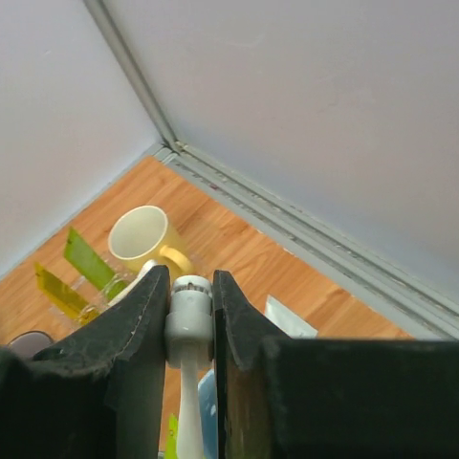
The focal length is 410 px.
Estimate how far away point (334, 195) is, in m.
0.514
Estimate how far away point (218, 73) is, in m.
0.519
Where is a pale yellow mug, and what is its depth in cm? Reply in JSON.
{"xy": [136, 241], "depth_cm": 53.6}
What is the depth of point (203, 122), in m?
0.668
